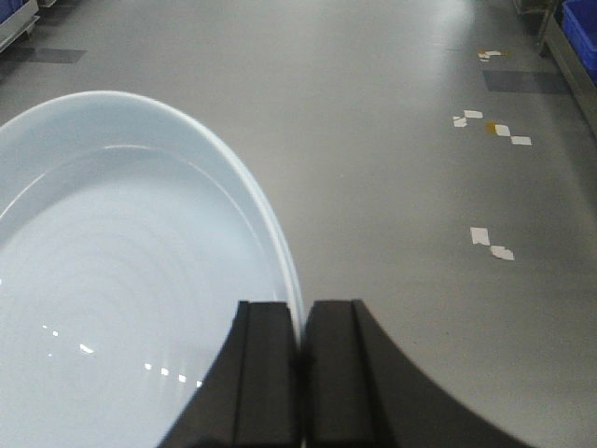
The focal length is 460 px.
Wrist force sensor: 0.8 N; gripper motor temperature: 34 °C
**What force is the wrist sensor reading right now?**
The wrist force sensor reads 0.8 N.

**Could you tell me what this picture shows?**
A round, pale blue-white plate is seen close up by dark gripper fingers, above a grey surface with a few small pale and orange patches on it.

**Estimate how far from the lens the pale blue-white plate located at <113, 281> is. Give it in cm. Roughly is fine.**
About 16 cm.

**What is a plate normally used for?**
Serving food

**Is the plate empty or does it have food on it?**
Empty

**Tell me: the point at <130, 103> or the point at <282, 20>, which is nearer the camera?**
The point at <130, 103>.

